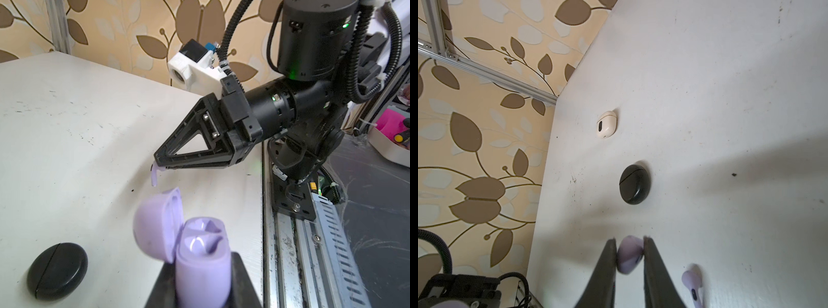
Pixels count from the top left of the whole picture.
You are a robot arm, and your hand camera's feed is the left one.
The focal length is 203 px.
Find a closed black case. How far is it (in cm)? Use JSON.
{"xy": [57, 271], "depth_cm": 19.3}
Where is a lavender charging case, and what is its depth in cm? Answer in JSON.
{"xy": [203, 284], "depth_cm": 6.6}
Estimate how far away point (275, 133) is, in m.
0.224
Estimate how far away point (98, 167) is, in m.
0.328
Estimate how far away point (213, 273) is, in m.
0.066
